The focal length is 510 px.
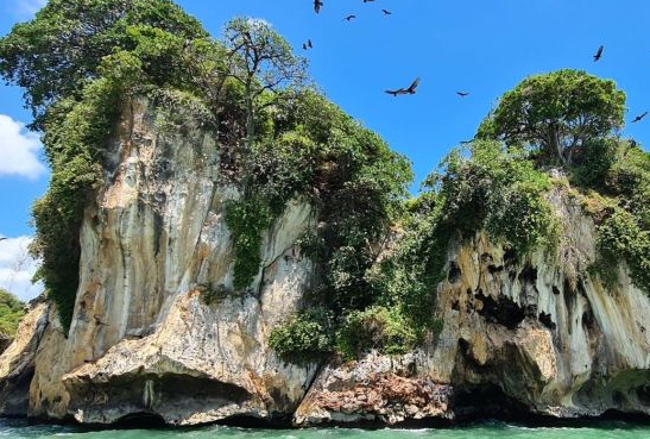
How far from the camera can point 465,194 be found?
59.5 feet

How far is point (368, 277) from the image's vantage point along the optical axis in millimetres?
19211

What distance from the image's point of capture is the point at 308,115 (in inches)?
847

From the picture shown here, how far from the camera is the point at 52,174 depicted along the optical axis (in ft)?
67.8

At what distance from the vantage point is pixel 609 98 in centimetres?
2115

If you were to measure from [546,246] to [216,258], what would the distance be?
12.1m

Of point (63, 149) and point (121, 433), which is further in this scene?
point (63, 149)

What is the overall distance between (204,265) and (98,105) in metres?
7.27

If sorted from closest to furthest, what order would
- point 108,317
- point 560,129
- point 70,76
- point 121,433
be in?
1. point 121,433
2. point 108,317
3. point 560,129
4. point 70,76

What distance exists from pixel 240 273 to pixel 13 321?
37.9 metres

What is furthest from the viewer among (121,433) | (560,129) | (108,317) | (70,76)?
(70,76)

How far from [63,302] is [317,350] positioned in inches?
399

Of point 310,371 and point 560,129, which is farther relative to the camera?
point 560,129

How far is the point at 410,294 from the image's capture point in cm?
1832

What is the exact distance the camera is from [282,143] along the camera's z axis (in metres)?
20.2

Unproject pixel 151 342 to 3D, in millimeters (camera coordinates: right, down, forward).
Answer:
(-5716, 4202, 18343)

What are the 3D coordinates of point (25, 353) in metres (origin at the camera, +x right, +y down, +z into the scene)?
(-12.31, 5.72, 23.62)

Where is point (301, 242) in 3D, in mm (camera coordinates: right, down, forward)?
(-792, 913, 20331)

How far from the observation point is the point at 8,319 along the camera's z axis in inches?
2040

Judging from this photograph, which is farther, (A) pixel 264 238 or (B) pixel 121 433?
(A) pixel 264 238

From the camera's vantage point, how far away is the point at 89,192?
20.6 metres

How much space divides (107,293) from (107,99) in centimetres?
722

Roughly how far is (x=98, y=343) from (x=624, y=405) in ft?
65.8
